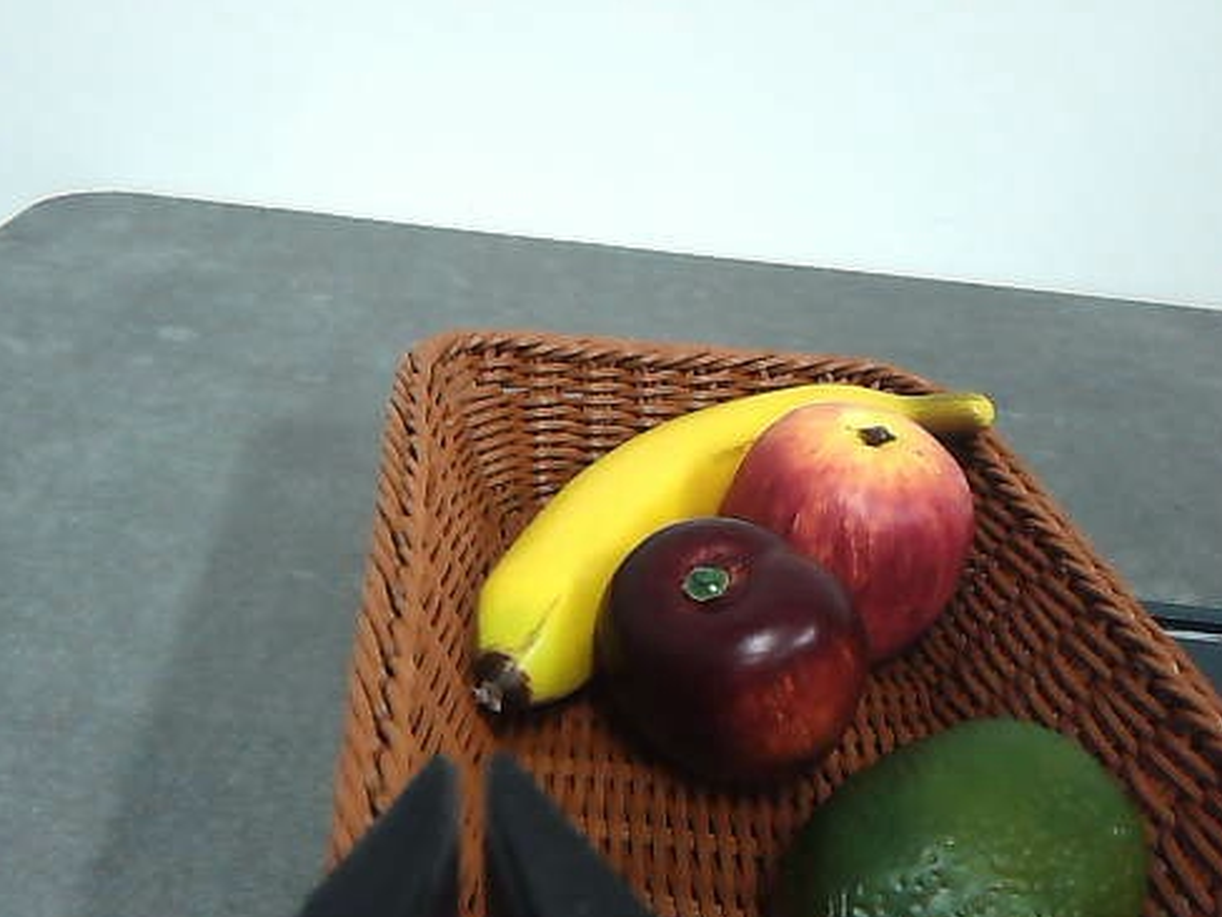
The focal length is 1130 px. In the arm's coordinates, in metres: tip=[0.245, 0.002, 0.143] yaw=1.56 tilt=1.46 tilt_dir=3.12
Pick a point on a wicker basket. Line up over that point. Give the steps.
Wicker basket: pixel (499, 414)
Spot straight below the gripper: below the image
Error right in the image ~ 0.013 m
Error up in the image ~ 0.278 m
Image right, in the arm's axes = (cos(yaw), sin(yaw)) = (cos(1.56), sin(1.56)) = (0.011, 1.000)
Image up, in the arm's axes = (-sin(yaw), cos(yaw)) = (-1.000, 0.011)
Move = error right * image right + error up * image up = 0.013 * (0.011, 1.000) + 0.278 * (-1.000, 0.011) = (-0.278, 0.016) m
New position = tip + move = (0.245, 0.002) + (-0.278, 0.016) = (-0.033, 0.018) m
Distance to move = sqrt((-0.278)**2 + 0.016**2) = 0.278 m
Lined up already (within 0.02 m)? 0.278 >= 0.02, so no
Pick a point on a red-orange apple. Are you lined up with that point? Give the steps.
Red-orange apple: pixel (850, 482)
Spot straight below the gripper: below the image
Error right in the image ~ 0.106 m
Error up in the image ~ 0.186 m
Image right, in the arm's axes = (cos(yaw), sin(yaw)) = (cos(1.56), sin(1.56)) = (0.011, 1.000)
Image up, in the arm's axes = (-sin(yaw), cos(yaw)) = (-1.000, 0.011)
Move = error right * image right + error up * image up = 0.106 * (0.011, 1.000) + 0.186 * (-1.000, 0.011) = (-0.185, 0.108) m
New position = tip + move = (0.245, 0.002) + (-0.185, 0.108) = (0.060, 0.110) m
Distance to move = sqrt((-0.185)**2 + 0.108**2) = 0.214 m
Lined up (within 0.02 m)? 0.214 >= 0.02, so no
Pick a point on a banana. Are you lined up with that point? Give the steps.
Banana: pixel (672, 469)
Spot straight below the gripper: below the image
Error right in the image ~ 0.065 m
Error up in the image ~ 0.221 m
Image right, in the arm's axes = (cos(yaw), sin(yaw)) = (cos(1.56), sin(1.56)) = (0.011, 1.000)
Image up, in the arm's axes = (-sin(yaw), cos(yaw)) = (-1.000, 0.011)
Move = error right * image right + error up * image up = 0.065 * (0.011, 1.000) + 0.221 * (-1.000, 0.011) = (-0.220, 0.067) m
New position = tip + move = (0.245, 0.002) + (-0.220, 0.067) = (0.025, 0.069) m
Distance to move = sqrt((-0.220)**2 + 0.067**2) = 0.230 m
Lined up (within 0.02 m)? 0.230 >= 0.02, so no
